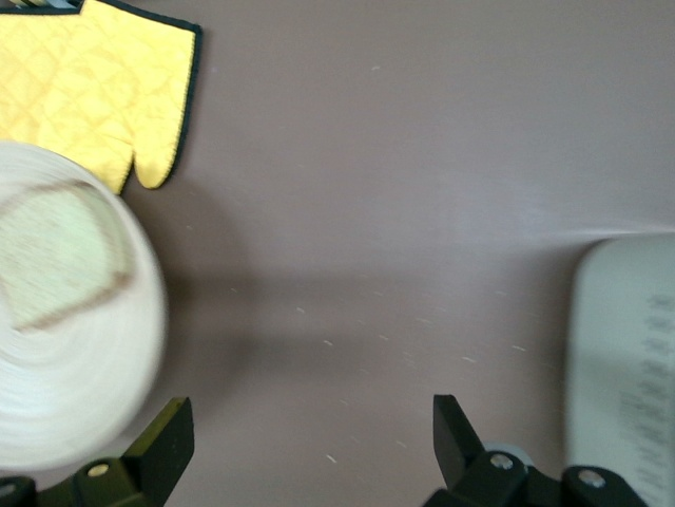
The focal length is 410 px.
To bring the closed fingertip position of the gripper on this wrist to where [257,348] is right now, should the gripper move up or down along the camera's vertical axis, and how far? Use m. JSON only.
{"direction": "down", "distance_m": 0.039}

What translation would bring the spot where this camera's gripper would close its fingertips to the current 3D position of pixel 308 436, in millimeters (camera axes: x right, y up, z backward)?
(-22, -129, -260)

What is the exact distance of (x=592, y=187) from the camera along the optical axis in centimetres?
38.1

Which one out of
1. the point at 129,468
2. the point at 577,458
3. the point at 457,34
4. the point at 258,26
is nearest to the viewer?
the point at 129,468

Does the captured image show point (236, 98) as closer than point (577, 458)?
No

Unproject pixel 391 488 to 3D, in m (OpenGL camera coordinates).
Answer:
(0.052, -0.235, -0.409)

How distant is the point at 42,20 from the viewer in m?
0.457

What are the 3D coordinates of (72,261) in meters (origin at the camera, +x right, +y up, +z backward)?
(-0.286, -0.007, -0.432)

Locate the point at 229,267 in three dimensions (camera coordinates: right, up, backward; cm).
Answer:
(-11.9, -1.4, -43.8)

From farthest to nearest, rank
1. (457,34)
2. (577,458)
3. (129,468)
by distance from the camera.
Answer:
(457,34) > (577,458) > (129,468)

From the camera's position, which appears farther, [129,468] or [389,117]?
[389,117]

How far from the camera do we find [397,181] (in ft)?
1.345

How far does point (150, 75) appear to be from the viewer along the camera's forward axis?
0.438m

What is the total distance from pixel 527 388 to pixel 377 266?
0.185m

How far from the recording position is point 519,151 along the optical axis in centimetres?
39.1

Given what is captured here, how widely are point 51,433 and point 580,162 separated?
592mm

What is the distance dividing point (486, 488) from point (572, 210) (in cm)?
35.8

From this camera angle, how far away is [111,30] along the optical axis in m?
0.440

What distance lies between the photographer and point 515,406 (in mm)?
390

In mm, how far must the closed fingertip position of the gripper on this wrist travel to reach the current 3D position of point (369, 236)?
265

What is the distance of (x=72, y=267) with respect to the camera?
1.419 ft

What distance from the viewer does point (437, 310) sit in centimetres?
40.3

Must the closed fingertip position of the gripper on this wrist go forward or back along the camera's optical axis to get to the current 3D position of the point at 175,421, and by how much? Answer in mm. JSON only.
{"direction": "back", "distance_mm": 31}

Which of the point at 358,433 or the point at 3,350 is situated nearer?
the point at 358,433

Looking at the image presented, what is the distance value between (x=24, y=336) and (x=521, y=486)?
0.526 meters

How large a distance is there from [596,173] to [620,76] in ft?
0.303

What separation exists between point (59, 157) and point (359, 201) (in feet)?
0.981
